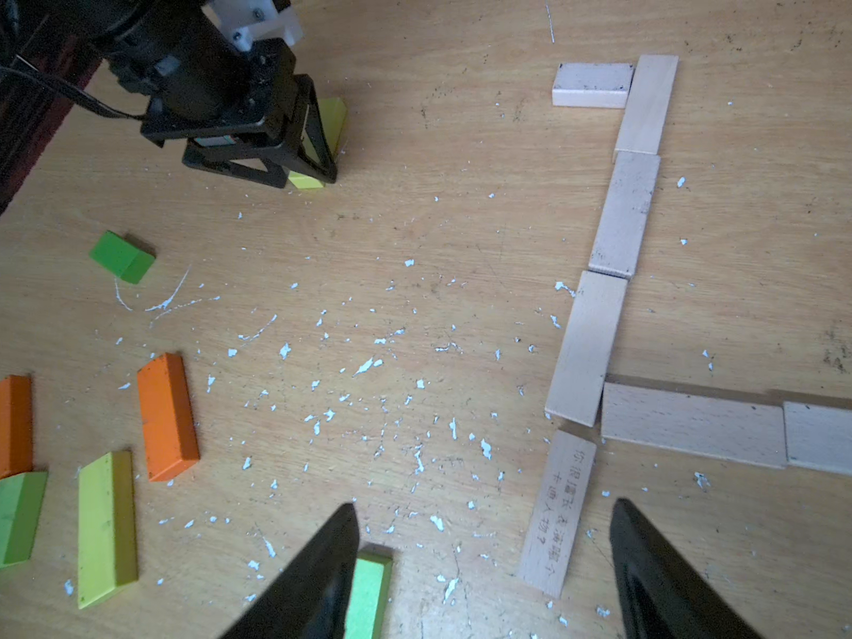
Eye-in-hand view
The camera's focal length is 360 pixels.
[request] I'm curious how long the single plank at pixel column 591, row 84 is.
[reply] 6.0 cm
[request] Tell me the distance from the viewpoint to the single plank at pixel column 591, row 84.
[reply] 28.8 cm
